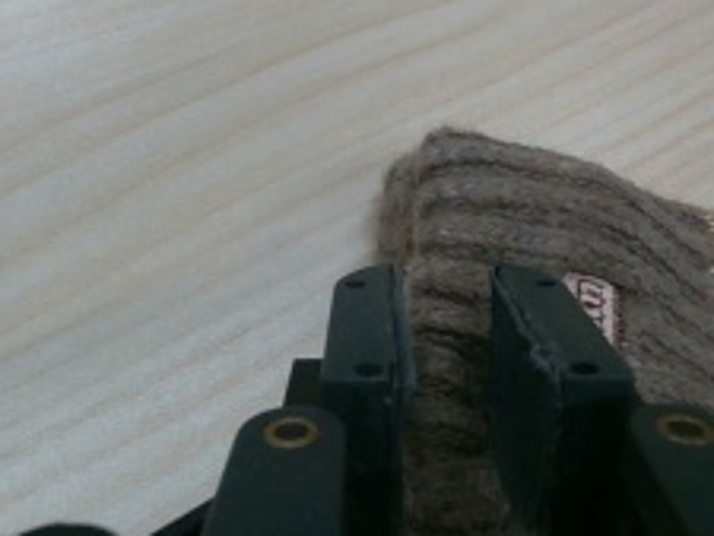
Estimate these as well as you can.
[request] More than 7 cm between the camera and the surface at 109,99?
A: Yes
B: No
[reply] A: Yes
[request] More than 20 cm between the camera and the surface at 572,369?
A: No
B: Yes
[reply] A: No
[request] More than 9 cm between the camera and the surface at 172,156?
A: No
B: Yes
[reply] B: Yes
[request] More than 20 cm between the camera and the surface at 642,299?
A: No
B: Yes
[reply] A: No
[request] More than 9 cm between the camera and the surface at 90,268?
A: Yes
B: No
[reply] A: Yes
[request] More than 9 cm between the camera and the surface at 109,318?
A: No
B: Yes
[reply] B: Yes
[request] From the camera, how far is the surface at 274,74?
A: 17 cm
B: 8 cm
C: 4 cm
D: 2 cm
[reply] A: 17 cm
